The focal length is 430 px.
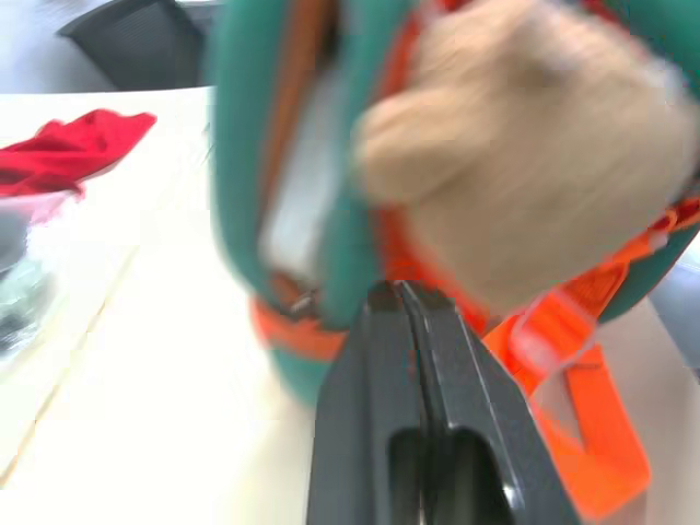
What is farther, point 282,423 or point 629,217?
point 282,423

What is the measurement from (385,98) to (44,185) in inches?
17.57

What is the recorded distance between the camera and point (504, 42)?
0.086 metres

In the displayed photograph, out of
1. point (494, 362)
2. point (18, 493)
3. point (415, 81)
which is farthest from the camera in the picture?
point (18, 493)

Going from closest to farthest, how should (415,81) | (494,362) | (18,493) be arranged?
(494,362) → (415,81) → (18,493)

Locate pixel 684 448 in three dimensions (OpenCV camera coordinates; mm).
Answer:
(184, 102, 233)

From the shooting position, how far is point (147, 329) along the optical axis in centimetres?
30.8

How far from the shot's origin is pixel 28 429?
26.0 cm

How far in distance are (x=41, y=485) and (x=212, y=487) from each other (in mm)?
98

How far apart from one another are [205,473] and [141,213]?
0.866ft

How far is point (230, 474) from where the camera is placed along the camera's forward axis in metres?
0.237

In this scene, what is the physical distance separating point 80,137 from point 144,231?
8.13 inches

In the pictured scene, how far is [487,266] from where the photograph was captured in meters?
0.099

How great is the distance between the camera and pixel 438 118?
0.089 metres

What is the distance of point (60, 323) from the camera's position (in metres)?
0.313

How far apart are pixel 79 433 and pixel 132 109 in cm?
45.9

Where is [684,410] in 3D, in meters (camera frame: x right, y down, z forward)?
(0.197, 0.086, 0.250)

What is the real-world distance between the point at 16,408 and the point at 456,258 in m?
0.304

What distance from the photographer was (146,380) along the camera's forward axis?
0.920ft

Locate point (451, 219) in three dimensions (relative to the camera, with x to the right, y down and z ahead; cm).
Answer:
(2.2, -1.0, 9.6)

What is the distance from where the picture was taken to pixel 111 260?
358 mm

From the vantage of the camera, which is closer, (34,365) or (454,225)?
(454,225)

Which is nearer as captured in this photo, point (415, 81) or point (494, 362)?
point (494, 362)
